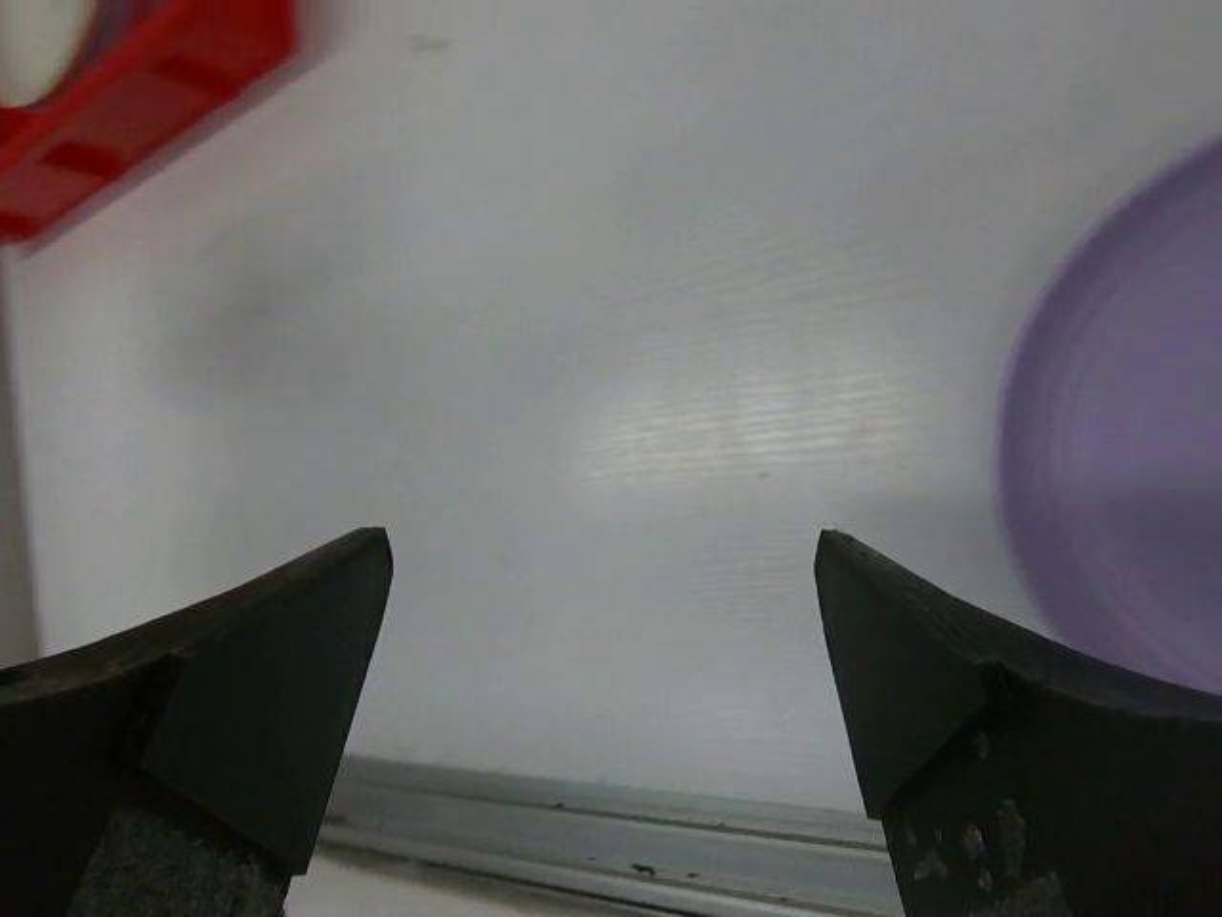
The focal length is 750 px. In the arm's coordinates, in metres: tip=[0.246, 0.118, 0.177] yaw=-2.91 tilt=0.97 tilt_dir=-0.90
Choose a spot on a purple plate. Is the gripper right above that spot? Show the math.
Purple plate: pixel (1114, 392)
Going straight down, the gripper lands at: (847, 493)
Gap right in the picture: about 0.088 m
Gap up in the picture: about 0.036 m
Picture right, in the arm's axes = (cos(yaw), sin(yaw)) = (cos(-2.91), sin(-2.91)) = (-0.973, -0.230)
Picture up, in the arm's axes = (-sin(yaw), cos(yaw)) = (0.230, -0.973)
Move = gap right * picture right + gap up * picture up = 0.088 * (-0.973, -0.230) + 0.036 * (0.230, -0.973) = (-0.077, -0.055) m
New position = tip + move = (0.246, 0.118) + (-0.077, -0.055) = (0.169, 0.063) m
Distance to move = sqrt((-0.077)^2 + (-0.055)^2) = 0.095 m
Lined up (within 0.02 m)? 0.095 >= 0.02, so no
